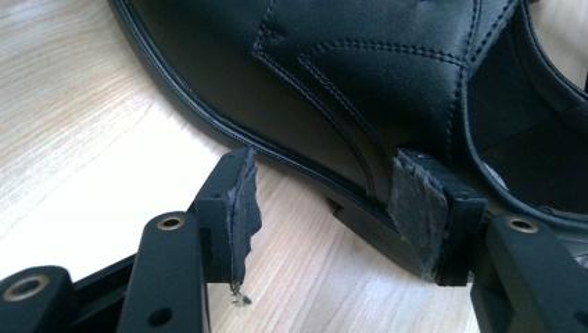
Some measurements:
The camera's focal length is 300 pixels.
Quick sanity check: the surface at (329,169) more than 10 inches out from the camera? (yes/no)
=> No.
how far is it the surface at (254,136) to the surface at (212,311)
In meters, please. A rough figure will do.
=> About 0.08 meters.
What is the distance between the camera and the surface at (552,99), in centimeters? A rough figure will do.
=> About 14 centimeters.
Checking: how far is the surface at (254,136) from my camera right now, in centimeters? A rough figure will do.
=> About 14 centimeters.
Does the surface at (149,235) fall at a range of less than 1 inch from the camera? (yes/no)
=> No.
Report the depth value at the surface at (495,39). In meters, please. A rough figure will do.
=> About 0.09 meters.
